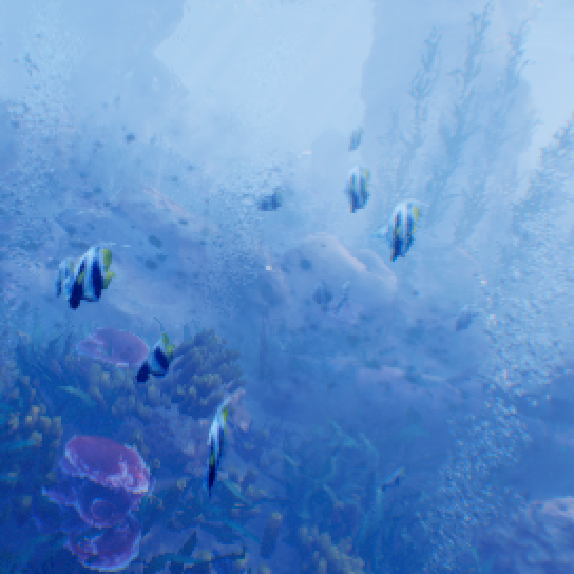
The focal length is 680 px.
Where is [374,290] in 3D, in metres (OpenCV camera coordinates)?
(2.01, 0.04, 17.88)

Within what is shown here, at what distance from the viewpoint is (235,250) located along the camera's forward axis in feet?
51.5

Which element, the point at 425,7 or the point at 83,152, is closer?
the point at 83,152

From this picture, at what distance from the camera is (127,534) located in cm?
730

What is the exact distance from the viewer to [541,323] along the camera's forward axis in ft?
64.5

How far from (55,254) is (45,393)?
8478 millimetres

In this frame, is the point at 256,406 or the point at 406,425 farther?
the point at 256,406

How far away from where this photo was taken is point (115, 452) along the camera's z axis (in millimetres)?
7700

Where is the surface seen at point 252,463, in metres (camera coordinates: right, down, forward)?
(-0.63, 2.67, 10.52)

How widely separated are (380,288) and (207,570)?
11.4 meters

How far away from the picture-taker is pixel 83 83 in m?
32.1

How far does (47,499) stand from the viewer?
23.6ft

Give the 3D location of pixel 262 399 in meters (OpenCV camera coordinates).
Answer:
(-0.55, 2.03, 12.54)

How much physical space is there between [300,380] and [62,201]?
11274 millimetres

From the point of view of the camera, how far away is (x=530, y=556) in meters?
9.29

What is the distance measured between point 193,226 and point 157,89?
22.2 meters

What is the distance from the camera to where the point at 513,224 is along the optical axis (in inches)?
725

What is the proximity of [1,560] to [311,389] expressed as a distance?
681cm

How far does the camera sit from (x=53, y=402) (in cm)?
879

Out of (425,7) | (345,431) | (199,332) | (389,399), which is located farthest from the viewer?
(425,7)

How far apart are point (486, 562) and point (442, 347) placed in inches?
251

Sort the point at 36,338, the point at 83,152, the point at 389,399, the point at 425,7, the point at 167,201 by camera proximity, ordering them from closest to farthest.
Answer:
the point at 36,338
the point at 389,399
the point at 167,201
the point at 83,152
the point at 425,7
